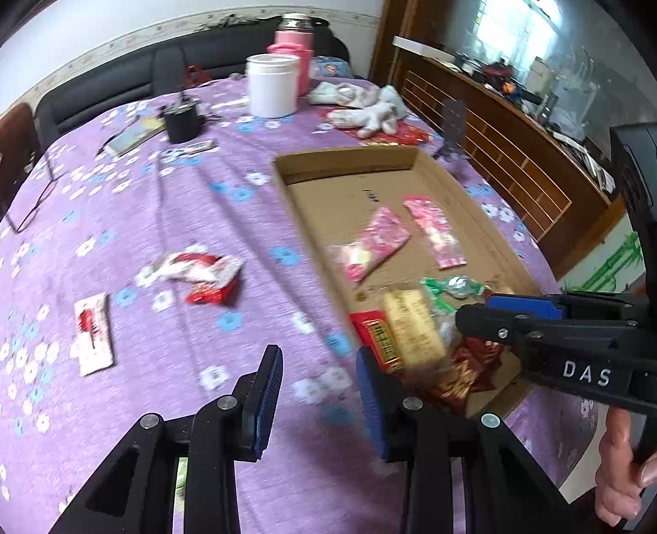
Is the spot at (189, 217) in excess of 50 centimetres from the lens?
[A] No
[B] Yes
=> A
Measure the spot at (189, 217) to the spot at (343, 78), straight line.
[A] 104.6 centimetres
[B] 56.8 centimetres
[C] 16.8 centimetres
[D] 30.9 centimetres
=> B
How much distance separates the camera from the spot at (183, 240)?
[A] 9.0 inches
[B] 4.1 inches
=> A
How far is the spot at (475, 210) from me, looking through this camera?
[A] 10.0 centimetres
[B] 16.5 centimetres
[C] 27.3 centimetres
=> C
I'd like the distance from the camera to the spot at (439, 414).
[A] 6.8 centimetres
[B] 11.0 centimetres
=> A
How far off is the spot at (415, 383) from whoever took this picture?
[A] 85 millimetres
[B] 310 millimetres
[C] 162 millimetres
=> C
